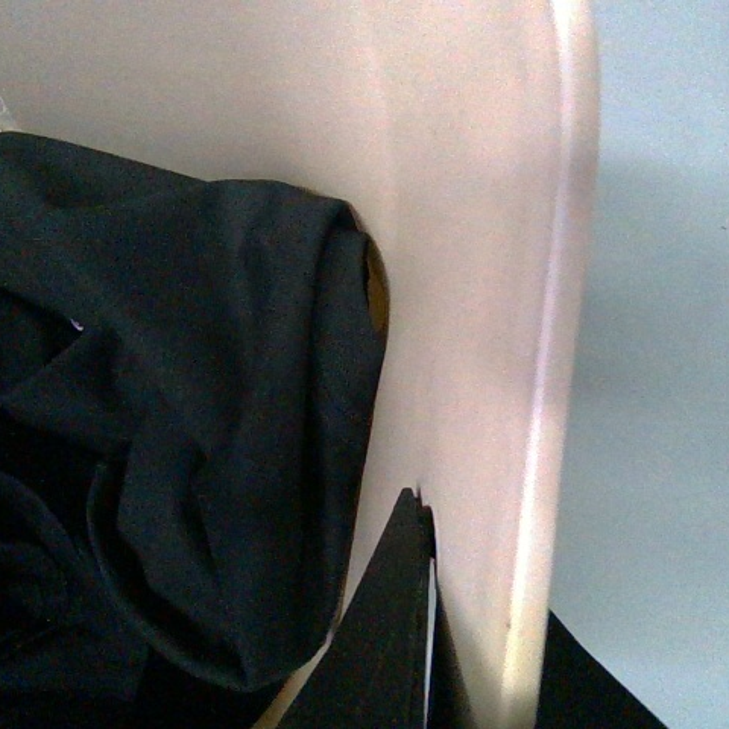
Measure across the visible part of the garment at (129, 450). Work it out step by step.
Real span ≈ 18.3 cm
Endpoints: (129, 161), (129, 699)
Apparent span = 699 - 161 = 538 px
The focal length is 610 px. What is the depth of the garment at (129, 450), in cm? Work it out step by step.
Distance = focal length × real span / apparent span = 610 × 18.3 / 538 = 20.7 cm
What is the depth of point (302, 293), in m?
0.174
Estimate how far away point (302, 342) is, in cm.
17.4
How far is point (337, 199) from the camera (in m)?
0.179
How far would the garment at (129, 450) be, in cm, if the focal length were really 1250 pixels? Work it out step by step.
Distance = focal length × real span / apparent span = 1250 × 18.3 / 538 = 42.5 cm
